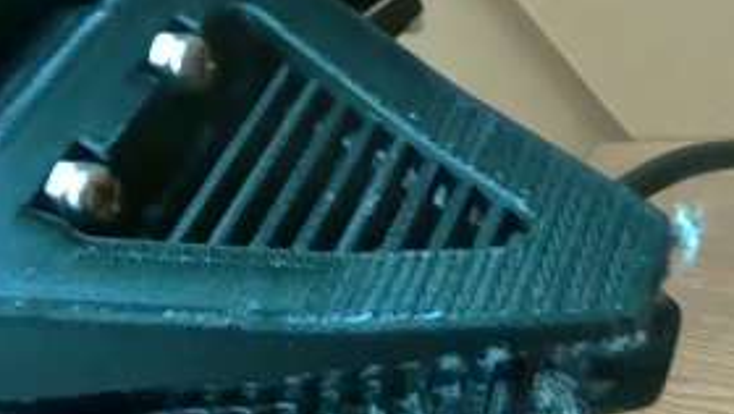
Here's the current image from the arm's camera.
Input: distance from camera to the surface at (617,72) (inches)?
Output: Approximately 33.1 in
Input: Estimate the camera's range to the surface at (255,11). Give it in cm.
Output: Approximately 11.1 cm
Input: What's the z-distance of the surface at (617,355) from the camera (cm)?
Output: Approximately 9.6 cm
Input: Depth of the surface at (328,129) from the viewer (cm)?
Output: Approximately 10.4 cm
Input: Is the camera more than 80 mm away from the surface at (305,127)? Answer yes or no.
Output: Yes
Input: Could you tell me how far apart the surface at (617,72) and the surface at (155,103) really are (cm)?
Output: Approximately 79.7 cm
